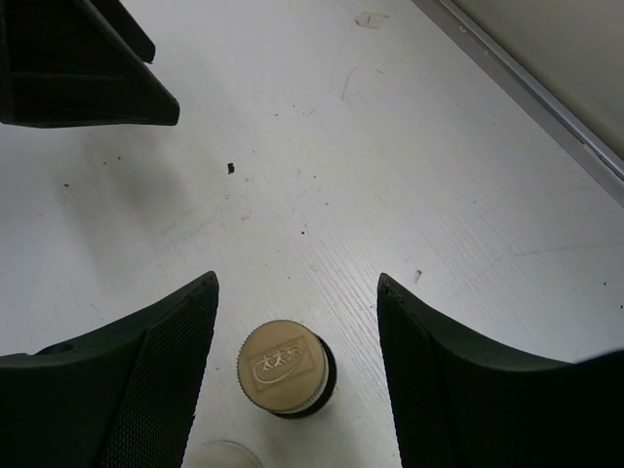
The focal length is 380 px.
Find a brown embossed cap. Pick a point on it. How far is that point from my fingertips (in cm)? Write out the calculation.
Where the fingertips would meet: at (296, 282), depth ~ 14.9 cm
Brown embossed cap: at (285, 374), depth ~ 11.7 cm
Ahead = object depth - fingertip depth = 11.7 - 14.9 = -3.2 cm
Right of the fingertips ~ -0.2 cm
Down from the fingertips ~ 2.5 cm
Total distance = sqrt(ahead**2 + right**2 + down**2) = sqrt((-3.2)**2 + (-0.2)**2 + 2.5**2) = 4.1 cm
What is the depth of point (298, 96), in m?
0.348
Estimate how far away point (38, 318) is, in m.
0.282
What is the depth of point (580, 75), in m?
0.330
